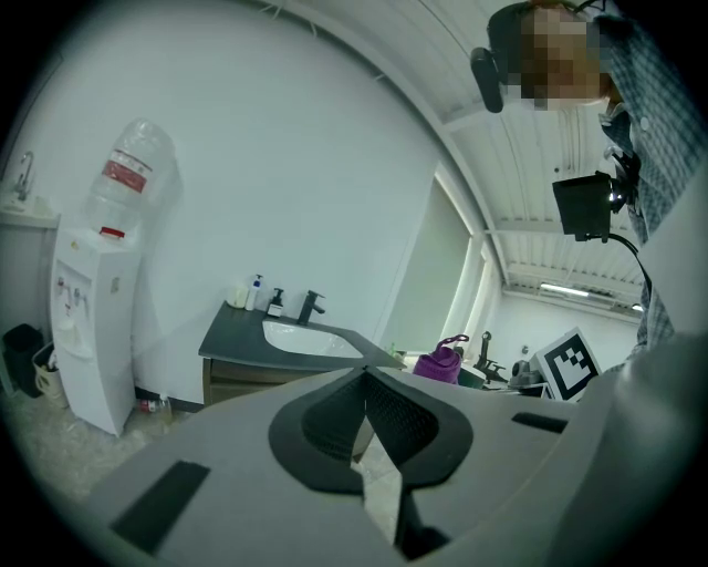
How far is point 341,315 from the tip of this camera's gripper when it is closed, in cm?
101.8

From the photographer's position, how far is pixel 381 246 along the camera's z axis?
1.215 m

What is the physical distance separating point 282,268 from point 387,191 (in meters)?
0.952

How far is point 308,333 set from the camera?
0.848 meters

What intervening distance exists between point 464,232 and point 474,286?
104.2 cm

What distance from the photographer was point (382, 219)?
3.886 ft

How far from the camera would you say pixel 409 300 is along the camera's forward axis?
1657mm

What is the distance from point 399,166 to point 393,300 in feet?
3.736

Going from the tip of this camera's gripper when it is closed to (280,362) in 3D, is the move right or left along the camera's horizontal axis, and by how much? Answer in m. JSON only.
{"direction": "left", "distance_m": 0.242}

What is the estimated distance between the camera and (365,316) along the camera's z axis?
4.033 feet

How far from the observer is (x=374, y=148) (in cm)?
105.3

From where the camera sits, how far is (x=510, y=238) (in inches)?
98.15

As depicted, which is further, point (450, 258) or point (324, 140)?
point (450, 258)

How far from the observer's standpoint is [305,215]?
880mm

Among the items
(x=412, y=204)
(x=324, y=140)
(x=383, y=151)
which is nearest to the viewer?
(x=324, y=140)

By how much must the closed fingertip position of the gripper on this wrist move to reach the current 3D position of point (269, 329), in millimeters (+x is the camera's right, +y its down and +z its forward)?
(-411, 151, 572)

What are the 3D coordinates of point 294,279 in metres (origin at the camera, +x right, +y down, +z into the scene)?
(-0.362, -0.024, 0.901)

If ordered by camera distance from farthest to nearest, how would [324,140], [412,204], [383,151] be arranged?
[412,204], [383,151], [324,140]

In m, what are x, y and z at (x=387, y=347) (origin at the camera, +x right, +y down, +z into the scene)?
(0.282, 0.626, 1.577)

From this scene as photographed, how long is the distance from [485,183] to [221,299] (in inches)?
117.86

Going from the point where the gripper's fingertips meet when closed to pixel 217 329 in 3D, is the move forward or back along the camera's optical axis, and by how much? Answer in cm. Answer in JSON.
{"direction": "forward", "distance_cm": 33.3}

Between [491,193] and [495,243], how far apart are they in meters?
1.117

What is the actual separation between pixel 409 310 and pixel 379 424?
1689mm

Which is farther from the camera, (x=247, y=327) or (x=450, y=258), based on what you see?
(x=450, y=258)

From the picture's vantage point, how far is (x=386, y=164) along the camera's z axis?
113.5 centimetres

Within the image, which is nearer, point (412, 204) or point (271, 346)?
point (271, 346)

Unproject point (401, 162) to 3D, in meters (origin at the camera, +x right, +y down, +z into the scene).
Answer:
(0.355, -1.036, 1.212)
